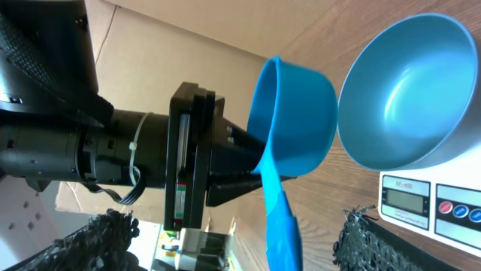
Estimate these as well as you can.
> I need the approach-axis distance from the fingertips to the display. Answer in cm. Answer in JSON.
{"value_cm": 16.7}
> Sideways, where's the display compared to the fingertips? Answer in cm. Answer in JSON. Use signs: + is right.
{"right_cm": 20.7}
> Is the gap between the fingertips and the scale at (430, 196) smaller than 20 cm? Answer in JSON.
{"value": false}
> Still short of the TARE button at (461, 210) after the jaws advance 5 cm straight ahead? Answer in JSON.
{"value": true}
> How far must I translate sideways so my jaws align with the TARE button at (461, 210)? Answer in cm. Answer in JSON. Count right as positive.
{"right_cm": 22.4}
